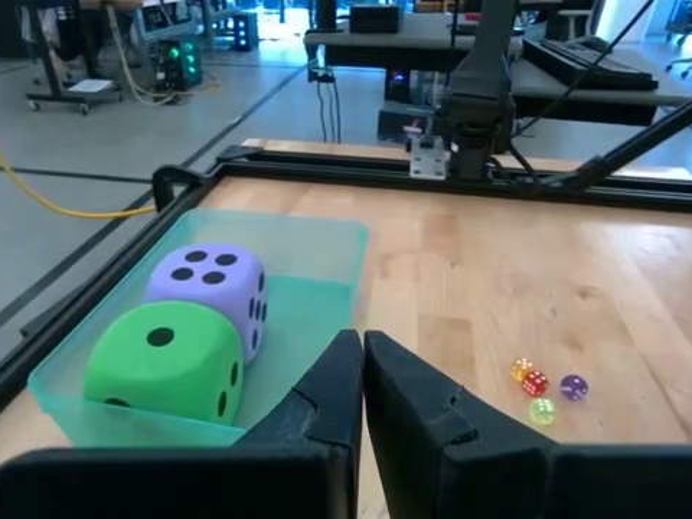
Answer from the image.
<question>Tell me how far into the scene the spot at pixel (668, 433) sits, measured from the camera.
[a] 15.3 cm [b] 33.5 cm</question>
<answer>b</answer>
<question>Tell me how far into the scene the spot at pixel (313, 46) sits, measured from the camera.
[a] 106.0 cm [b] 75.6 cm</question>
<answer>a</answer>
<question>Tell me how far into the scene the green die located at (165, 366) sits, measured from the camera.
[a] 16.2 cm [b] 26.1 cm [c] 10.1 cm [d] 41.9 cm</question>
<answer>b</answer>
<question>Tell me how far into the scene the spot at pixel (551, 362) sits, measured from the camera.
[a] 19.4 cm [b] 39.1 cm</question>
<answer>b</answer>
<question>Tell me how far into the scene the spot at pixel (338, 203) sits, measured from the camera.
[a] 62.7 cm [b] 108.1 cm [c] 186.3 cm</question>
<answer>a</answer>
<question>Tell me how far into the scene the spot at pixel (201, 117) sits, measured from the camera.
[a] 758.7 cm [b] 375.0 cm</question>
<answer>b</answer>
